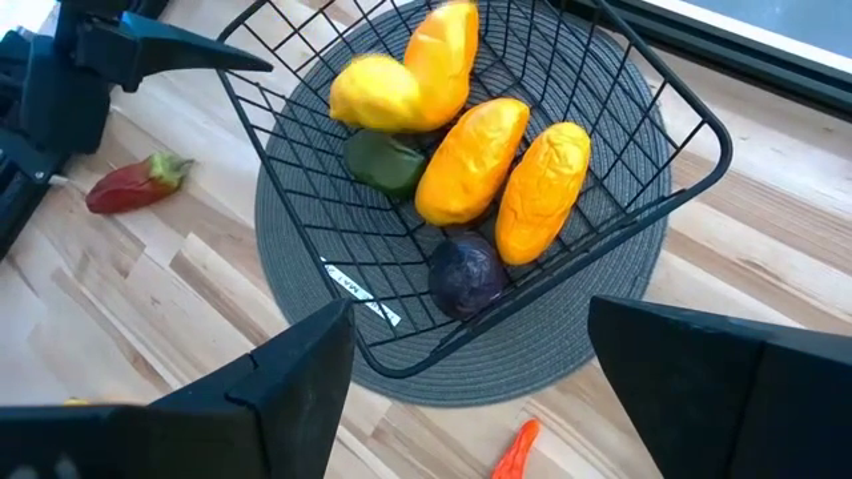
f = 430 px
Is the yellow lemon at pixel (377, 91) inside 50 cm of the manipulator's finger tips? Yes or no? yes
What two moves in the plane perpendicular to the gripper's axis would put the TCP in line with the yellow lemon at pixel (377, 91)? left 5.1 cm, up 4.7 cm
